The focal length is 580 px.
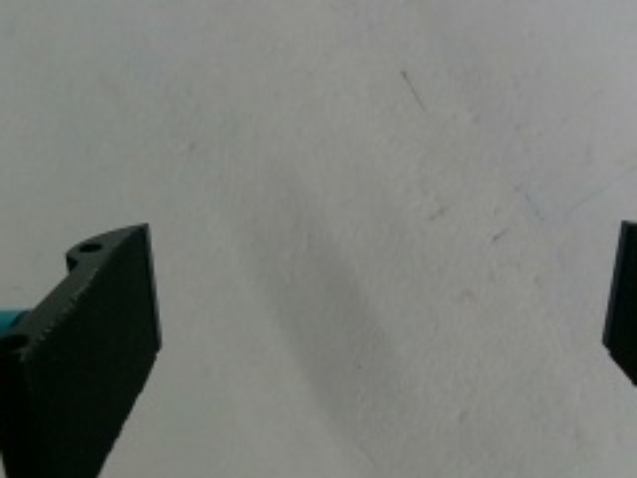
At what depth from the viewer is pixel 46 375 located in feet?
0.219

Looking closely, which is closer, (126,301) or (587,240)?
(126,301)

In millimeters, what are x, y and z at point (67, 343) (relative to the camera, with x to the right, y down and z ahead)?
(-31, 13, 72)

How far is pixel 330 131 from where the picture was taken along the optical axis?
18.4cm

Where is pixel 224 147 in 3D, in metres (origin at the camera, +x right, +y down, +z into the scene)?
(-0.030, -0.029, 0.183)

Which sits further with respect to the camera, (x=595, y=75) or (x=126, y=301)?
(x=595, y=75)

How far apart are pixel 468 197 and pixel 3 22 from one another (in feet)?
0.517

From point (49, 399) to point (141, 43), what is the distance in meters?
0.141

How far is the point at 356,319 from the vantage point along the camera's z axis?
186 millimetres

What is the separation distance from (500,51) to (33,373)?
0.555 ft

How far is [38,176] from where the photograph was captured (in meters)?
0.181

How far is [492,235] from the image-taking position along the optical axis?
0.187m

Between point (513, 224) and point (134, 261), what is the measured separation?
13.1cm

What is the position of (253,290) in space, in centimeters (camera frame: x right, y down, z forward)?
(-2.1, 1.6, 18.5)

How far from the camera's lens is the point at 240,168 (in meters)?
0.183

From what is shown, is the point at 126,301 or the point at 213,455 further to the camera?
the point at 213,455

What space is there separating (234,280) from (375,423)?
0.065m

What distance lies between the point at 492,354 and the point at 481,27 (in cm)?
10.6

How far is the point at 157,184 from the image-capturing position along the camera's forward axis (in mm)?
182

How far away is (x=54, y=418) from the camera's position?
0.068m

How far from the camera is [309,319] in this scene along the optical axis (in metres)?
0.186
